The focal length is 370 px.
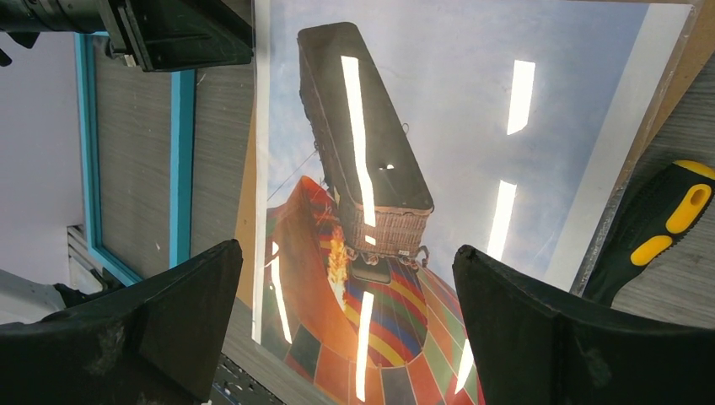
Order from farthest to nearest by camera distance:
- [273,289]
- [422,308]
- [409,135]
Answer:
[273,289]
[422,308]
[409,135]

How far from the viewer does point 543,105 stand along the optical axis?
0.734 ft

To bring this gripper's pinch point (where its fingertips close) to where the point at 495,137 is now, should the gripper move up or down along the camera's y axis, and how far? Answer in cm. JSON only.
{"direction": "up", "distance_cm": 6.5}

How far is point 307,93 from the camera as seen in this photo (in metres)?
0.32

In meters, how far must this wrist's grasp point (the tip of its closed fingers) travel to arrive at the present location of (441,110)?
0.16

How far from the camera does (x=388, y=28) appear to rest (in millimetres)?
266

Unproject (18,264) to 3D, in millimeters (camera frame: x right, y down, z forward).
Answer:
(-738, 127, 797)

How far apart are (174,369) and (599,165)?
0.776ft

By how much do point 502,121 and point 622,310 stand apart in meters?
0.15

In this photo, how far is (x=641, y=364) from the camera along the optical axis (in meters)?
0.05

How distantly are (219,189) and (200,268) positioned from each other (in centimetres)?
39.0

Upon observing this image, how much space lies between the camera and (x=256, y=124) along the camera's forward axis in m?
0.37

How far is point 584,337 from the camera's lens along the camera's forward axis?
66 millimetres

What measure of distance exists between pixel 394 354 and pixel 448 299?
3.36 inches

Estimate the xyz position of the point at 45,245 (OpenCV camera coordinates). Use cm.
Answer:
(-70.5, 8.9, 82.4)

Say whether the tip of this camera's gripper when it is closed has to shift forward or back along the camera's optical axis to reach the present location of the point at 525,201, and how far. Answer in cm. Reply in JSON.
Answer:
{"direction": "forward", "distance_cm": 9.3}

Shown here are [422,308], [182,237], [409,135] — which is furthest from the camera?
[182,237]

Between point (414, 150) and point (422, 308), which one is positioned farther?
point (422, 308)

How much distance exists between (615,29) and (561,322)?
200 millimetres

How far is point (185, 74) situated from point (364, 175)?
304 mm

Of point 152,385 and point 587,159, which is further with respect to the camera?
point 587,159

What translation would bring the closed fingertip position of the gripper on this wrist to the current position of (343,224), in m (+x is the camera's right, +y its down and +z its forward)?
(-0.006, -0.002, 0.188)

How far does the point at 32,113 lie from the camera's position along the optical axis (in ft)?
2.42

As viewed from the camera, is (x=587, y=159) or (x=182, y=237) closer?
(x=587, y=159)

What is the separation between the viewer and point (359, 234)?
0.33 metres

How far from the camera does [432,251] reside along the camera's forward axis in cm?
29.1

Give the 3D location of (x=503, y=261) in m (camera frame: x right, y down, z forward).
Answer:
(0.108, 0.039, 0.261)
